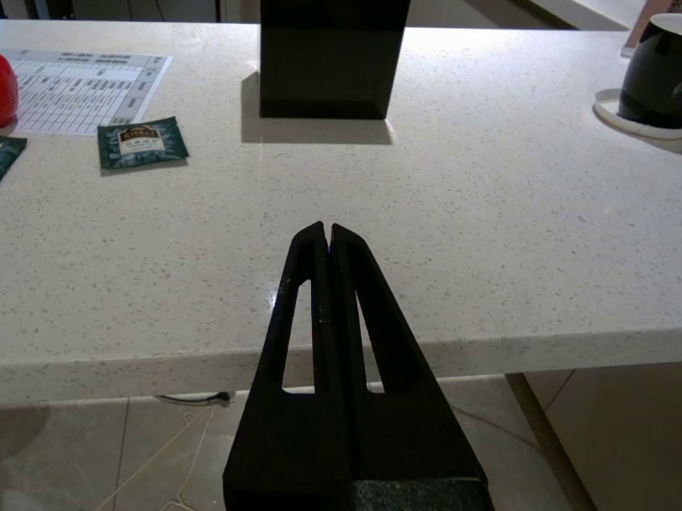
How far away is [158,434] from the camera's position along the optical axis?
1.123 meters

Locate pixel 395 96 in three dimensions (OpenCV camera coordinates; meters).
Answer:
(0.060, -0.184, 0.584)

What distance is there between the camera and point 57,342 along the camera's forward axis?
0.881ft

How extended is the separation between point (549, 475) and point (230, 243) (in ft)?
3.721

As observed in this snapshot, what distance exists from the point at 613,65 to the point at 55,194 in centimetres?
73.7

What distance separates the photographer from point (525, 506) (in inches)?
44.61

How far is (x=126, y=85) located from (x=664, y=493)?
108.4 centimetres

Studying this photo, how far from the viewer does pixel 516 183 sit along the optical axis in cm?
46.7

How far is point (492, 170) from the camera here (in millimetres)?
477

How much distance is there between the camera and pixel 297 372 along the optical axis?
0.951 feet

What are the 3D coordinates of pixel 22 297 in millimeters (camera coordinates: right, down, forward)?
(-199, 26, 289)

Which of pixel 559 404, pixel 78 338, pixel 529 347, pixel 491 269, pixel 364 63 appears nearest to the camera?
pixel 78 338

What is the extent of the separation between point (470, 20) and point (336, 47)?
3.833ft

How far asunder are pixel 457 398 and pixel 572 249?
98.7 cm

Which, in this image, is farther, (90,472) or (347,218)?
(90,472)

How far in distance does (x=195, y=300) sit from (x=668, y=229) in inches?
15.17

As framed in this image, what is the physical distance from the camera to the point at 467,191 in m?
0.446

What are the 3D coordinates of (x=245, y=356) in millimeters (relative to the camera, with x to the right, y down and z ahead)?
(-57, 59, 285)

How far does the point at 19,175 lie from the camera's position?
1.253 ft

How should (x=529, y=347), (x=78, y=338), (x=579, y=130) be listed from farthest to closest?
(x=579, y=130)
(x=529, y=347)
(x=78, y=338)

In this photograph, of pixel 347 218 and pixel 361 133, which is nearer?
pixel 347 218

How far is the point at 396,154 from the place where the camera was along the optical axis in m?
0.482

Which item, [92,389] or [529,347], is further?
[529,347]
